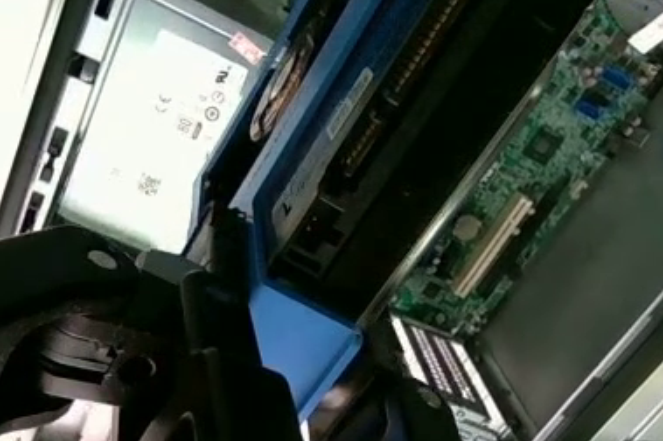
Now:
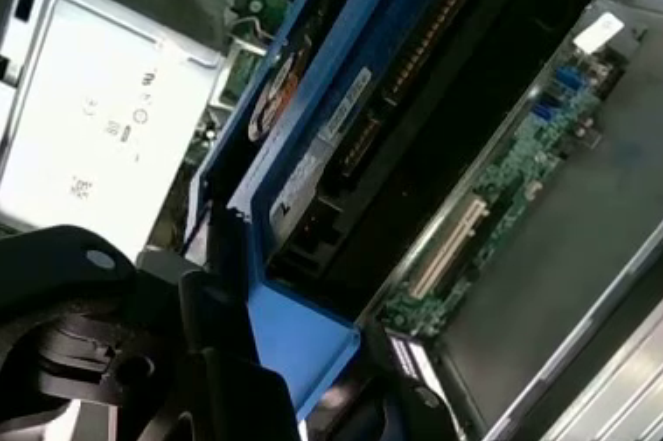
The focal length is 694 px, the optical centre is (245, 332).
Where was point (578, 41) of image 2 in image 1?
[632, 41]
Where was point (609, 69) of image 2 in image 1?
[658, 68]
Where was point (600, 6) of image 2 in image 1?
[652, 6]
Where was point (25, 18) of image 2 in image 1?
[104, 15]
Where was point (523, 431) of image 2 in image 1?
[577, 428]
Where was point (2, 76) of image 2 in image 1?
[79, 73]
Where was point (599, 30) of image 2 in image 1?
[654, 30]
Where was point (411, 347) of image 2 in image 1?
[453, 345]
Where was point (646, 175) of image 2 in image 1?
out of view
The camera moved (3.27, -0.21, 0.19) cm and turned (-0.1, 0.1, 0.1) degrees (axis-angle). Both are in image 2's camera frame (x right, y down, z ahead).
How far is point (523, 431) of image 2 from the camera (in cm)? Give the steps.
Same point in image 1: (577, 428)
Lens distortion: small
Without the rotation = (577, 428) rotated by (0.1, -0.1, -0.1) degrees = (576, 426)
Parallax in x = 576 - 523 = 53 px
Pixels from centre = 576 - 245 = 331 px
Depth = (focal length · move right - pixels from centre · move ahead) / parallax = (694 · 3.27 - 331 · 0.19) / 53 = (2269.38 - 62.89) / 53 = 2206.49 / 53 = 41.6 cm
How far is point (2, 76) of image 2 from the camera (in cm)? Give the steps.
Same point in image 1: (79, 73)
Lens distortion: small
Without the rotation = (79, 73) rotated by (0.1, -0.1, -0.1) degrees = (77, 72)
Parallax in x = 77 - 2 = 75 px
Pixels from centre = 77 - 245 = -168 px
Depth = (focal length · move right - pixels from centre · move ahead) / parallax = (694 · 3.27 - (-168) · 0.19) / 75 = (2269.38 - (-31.92)) / 75 = 2301.3 / 75 = 30.7 cm
